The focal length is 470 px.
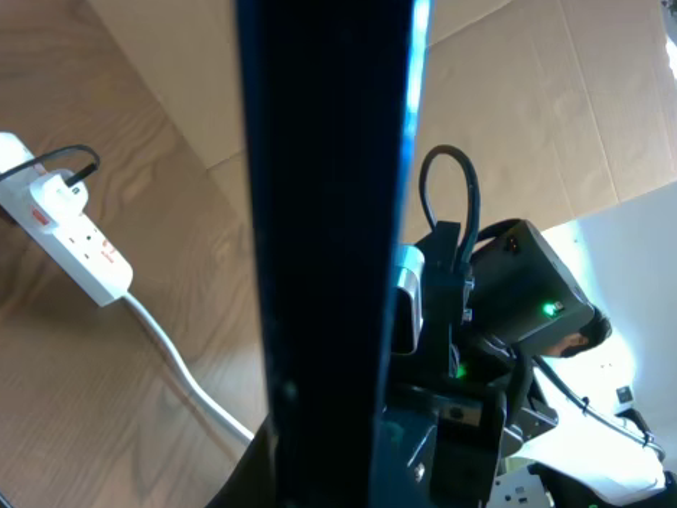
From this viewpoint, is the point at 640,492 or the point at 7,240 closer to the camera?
the point at 640,492

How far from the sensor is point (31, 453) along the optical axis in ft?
1.268

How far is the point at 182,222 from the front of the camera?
752 mm

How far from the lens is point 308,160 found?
0.145 feet

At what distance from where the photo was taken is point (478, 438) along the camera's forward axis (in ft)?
0.683

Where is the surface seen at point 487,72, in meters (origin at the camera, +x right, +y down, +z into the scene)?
(0.238, -0.291, 0.760)

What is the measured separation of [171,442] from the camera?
0.537 m

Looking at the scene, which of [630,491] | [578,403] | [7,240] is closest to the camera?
[578,403]

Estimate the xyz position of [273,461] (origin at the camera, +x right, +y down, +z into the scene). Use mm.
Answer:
(-9, 28, 62)

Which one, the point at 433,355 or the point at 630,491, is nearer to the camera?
the point at 433,355

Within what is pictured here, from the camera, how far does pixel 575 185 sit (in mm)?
856

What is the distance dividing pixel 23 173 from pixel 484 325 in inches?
18.13

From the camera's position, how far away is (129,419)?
1.625ft

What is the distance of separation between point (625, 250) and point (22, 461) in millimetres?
4380

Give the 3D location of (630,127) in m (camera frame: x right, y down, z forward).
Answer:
(0.487, -0.211, 0.794)

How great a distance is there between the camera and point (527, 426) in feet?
0.932

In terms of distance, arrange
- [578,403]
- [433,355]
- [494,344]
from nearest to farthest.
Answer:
[433,355]
[494,344]
[578,403]

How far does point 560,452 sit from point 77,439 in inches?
16.49

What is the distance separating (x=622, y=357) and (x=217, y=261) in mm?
4633

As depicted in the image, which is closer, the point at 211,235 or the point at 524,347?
the point at 524,347

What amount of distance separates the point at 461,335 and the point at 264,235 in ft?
0.738

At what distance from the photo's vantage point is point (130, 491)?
18.09 inches

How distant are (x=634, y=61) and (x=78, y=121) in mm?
826
